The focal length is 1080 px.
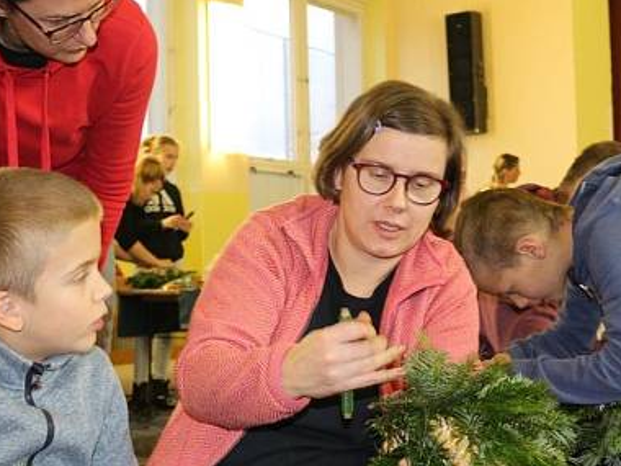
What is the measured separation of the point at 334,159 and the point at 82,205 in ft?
1.96

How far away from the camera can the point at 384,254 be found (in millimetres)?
1963

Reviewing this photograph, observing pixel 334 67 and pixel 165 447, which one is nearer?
pixel 165 447

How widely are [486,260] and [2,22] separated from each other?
132 cm

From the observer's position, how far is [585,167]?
3.65 metres

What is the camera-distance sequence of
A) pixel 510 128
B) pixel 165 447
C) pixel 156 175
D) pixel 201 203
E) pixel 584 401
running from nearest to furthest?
pixel 165 447, pixel 584 401, pixel 156 175, pixel 201 203, pixel 510 128

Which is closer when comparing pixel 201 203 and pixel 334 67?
pixel 201 203

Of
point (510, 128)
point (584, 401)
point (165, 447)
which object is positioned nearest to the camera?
point (165, 447)

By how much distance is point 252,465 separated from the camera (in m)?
1.89

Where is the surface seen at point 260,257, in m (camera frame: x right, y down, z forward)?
(-0.09, 0.04, 1.96)

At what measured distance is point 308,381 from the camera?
159cm

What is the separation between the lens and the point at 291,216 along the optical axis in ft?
6.76

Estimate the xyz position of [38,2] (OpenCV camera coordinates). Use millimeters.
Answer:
(-481, -407, 1894)

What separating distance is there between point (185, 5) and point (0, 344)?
7858mm

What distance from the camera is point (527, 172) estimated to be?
10.7 meters

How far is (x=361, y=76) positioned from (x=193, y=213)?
396 centimetres

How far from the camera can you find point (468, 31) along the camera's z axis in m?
10.7

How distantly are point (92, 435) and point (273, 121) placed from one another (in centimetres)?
875

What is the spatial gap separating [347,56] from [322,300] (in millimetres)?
9622

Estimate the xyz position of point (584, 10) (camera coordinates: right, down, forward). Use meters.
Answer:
(2.57, -2.09, 10.42)

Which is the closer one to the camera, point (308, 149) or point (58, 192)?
point (58, 192)

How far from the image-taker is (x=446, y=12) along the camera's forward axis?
36.5 feet

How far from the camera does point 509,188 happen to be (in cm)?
282
